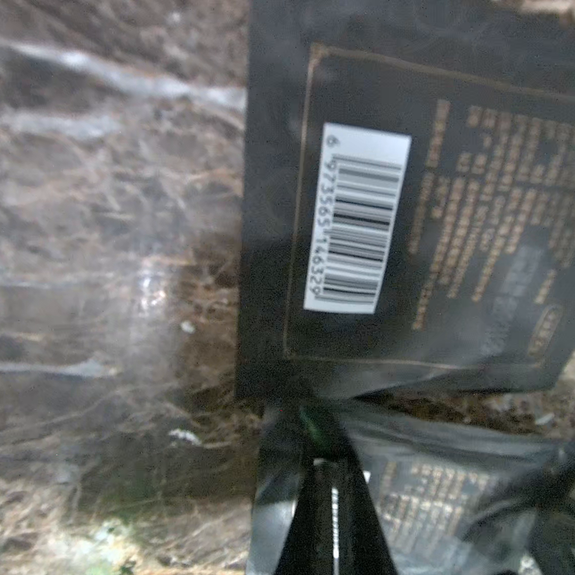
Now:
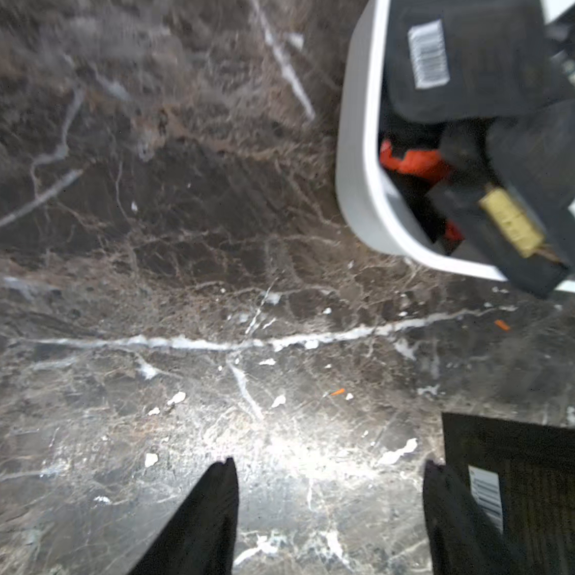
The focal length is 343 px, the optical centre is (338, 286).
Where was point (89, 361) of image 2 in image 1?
[148, 134]
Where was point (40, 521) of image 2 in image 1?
[79, 452]
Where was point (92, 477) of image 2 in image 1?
[166, 395]
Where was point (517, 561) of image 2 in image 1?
on the gripper
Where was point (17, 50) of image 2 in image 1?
out of view
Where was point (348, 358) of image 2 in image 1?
out of view
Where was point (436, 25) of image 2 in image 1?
out of view
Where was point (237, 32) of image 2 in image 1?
out of view
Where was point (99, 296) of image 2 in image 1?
out of view
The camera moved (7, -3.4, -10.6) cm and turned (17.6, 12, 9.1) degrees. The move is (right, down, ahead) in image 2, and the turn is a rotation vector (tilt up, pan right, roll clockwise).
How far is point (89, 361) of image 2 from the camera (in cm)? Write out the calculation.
In image 1: (148, 134)
Lens distortion: small, but non-square pixels can throw off triangulation
Depth ≈ 16.2 cm
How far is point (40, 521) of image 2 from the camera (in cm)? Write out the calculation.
In image 1: (79, 452)
Lens distortion: small, but non-square pixels can throw off triangulation
Depth ≈ 15.7 cm
